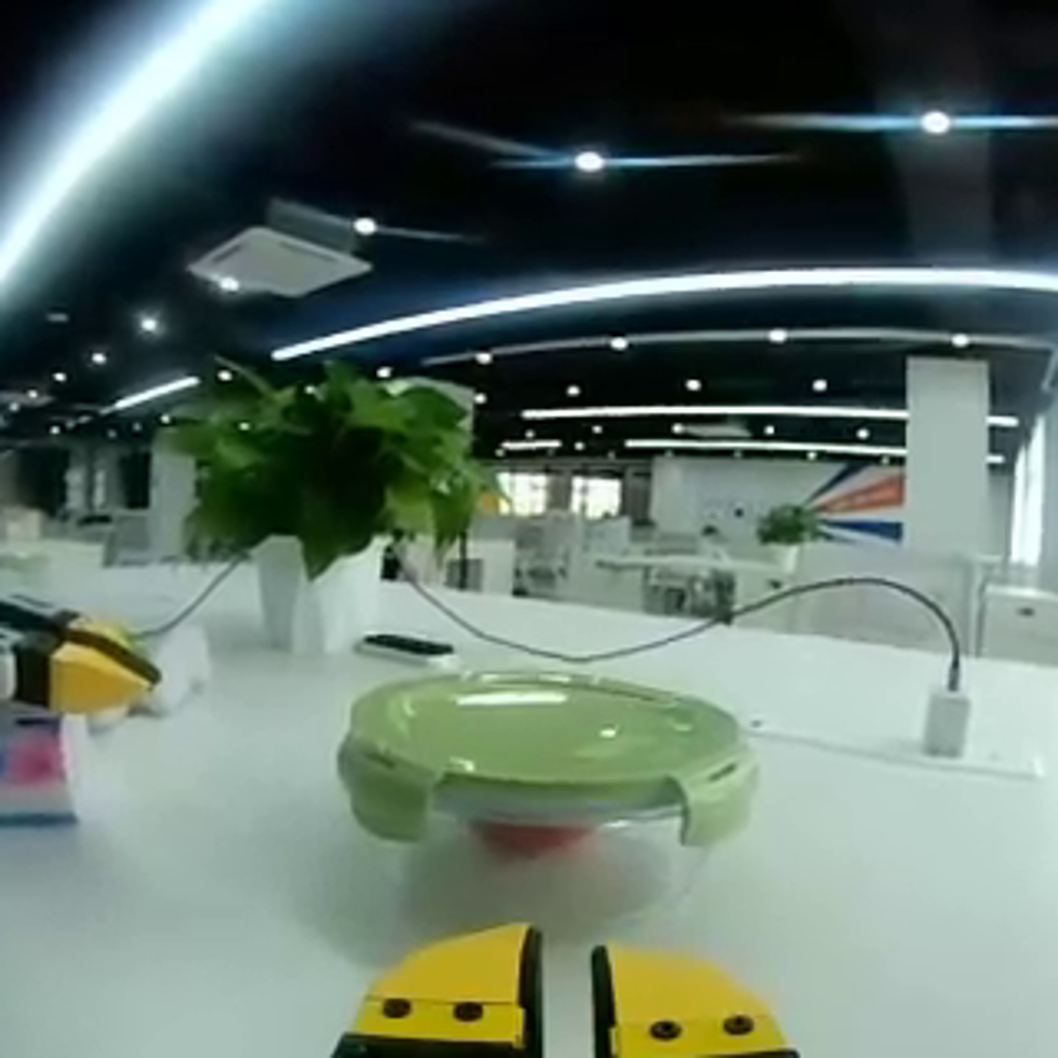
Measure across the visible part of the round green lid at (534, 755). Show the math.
Physical span ≈ 15.1 cm
Edges: (342, 753), (752, 758)
Apparent span = √((752 − 342)² + (758 − 753)²) = 410 px
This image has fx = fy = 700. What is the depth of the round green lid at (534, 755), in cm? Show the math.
Distance = focal length × physical span / apparent span = 700 × 15.1 / 410 = 25.8 cm
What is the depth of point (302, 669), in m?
0.641
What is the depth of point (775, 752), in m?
0.496
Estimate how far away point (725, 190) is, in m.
3.246
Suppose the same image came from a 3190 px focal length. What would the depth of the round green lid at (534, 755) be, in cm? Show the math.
Distance = focal length × physical span / apparent span = 3190 × 15.1 / 410 = 117.5 cm
